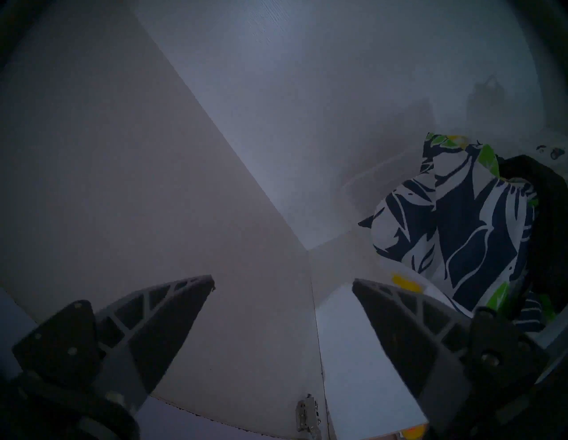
**Question:** Camera-to-point at 175,94 range (millimeters)?
**Answer:** 391 millimetres

**Question:** Which one is less deep in the scene, the point at 326,268 or the point at 256,376?
**Answer:** the point at 256,376

**Question:** Need depth of the point at 149,153 from the camera. Report lengths in millimeters.
**Answer:** 264 millimetres

**Question:** What's the camera's distance to the point at 103,166 (millimeters)?
**Answer:** 191 millimetres

**Question:** How far is the point at 256,376 from the point at 103,166 (millimeters)?
**Answer:** 291 millimetres

**Question:** camera to the point at 342,33 distance pls
Report lengths in millimeters.
**Answer:** 402 millimetres

**Question:** How far apart, point to point, are the point at 175,94 and the point at 342,33 (millimeters)?
**Answer:** 371 millimetres

**Question:** what depth is the point at 89,92 at
Report lengths in millimeters.
**Answer:** 200 millimetres

